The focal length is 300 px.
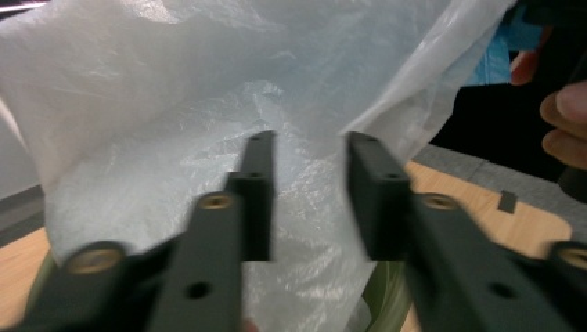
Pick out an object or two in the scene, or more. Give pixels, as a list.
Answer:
- white bag [208, 104]

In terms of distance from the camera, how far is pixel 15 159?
1.440 meters

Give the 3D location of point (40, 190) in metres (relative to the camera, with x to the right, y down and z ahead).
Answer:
(-1.307, 0.125, 1.542)

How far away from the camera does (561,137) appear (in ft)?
0.477

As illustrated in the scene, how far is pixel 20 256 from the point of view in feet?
1.420

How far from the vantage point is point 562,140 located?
14.5cm

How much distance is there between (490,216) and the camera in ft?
1.408

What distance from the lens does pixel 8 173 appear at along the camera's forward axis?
1436 millimetres

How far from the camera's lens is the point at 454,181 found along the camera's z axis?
1.619 feet

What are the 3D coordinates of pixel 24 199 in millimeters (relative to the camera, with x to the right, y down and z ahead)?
(-1356, 171, 1501)

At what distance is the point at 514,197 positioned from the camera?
45.7cm

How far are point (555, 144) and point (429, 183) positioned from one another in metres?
0.362
